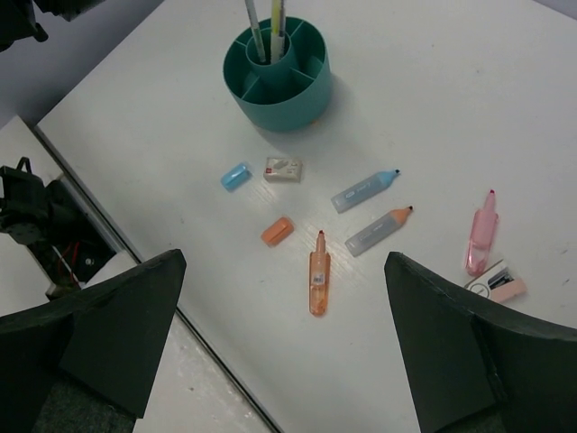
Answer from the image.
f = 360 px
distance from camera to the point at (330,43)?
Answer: 59 cm
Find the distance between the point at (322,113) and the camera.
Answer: 54 cm
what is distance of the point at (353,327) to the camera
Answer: 45 cm
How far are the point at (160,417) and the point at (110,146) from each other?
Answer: 45 cm
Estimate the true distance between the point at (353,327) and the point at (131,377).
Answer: 38 cm
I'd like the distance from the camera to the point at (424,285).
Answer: 10 cm
